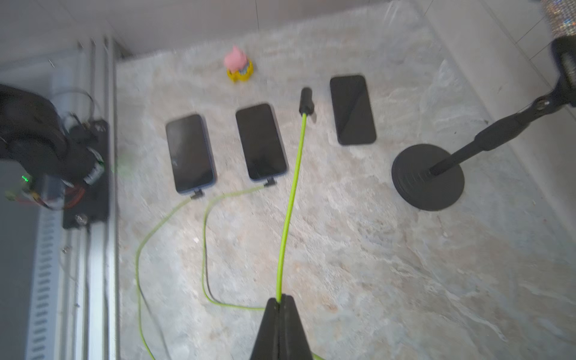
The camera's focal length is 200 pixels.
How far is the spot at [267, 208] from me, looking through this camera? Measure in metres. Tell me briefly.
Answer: Along the camera's viewing axis, the spot at [267, 208] is 0.357 metres out.
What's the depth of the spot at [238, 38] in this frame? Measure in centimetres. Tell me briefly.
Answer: The spot at [238, 38] appears at a camera distance of 48.7 centimetres.
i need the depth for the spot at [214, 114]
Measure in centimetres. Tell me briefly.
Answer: Relative to the camera, the spot at [214, 114] sits at a depth of 42.0 centimetres.
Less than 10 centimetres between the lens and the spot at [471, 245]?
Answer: No.
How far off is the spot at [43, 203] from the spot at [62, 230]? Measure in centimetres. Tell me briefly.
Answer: The spot at [62, 230] and the spot at [43, 203] sit about 5.1 centimetres from each other.
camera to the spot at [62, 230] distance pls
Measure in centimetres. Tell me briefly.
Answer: In this image, the depth of the spot at [62, 230] is roughly 34.8 centimetres.
